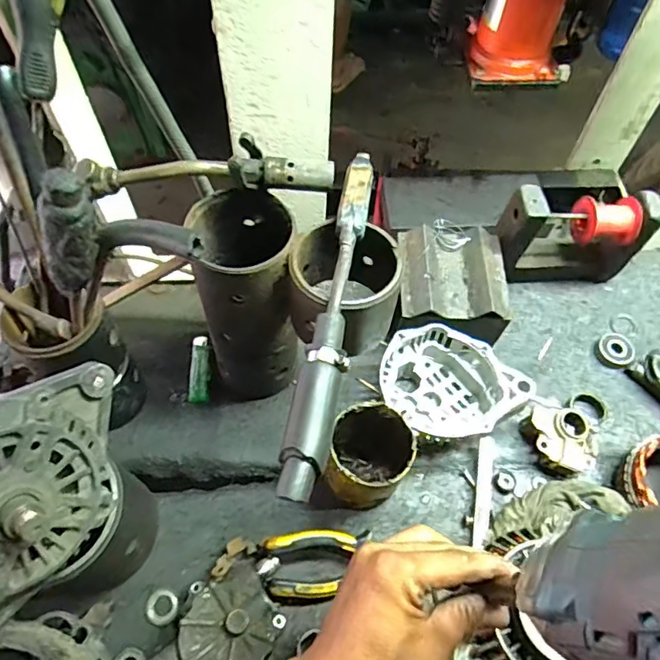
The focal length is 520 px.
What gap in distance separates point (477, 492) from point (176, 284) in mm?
421

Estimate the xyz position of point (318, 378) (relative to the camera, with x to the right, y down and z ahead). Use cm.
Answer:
(-0.7, 3.2, 33.9)

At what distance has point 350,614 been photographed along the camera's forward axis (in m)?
0.31

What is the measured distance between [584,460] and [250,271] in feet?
1.31

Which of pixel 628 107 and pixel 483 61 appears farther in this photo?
pixel 628 107

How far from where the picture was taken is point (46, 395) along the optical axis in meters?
0.36

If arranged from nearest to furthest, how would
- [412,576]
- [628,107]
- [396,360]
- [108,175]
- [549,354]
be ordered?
1. [412,576]
2. [108,175]
3. [396,360]
4. [549,354]
5. [628,107]

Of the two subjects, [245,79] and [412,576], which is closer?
[412,576]

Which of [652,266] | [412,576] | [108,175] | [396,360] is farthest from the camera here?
[652,266]

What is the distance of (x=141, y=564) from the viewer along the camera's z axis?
50.7 centimetres

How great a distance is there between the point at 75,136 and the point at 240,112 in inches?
9.70

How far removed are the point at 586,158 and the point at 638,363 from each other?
2.250 feet

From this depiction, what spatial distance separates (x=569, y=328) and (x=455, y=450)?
8.95 inches

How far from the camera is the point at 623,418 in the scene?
59.5 centimetres

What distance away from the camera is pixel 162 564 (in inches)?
20.01

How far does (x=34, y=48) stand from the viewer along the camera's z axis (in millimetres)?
348

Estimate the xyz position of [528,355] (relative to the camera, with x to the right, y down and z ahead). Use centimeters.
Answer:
(23.9, 3.1, 63.2)

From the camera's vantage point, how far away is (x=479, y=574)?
0.33 metres

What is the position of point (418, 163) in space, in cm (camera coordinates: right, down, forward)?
(21.6, -40.6, 128.3)

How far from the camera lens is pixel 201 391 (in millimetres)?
582

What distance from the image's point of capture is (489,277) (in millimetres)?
576

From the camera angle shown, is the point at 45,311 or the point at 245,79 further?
the point at 245,79

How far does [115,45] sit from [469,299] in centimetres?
41.1
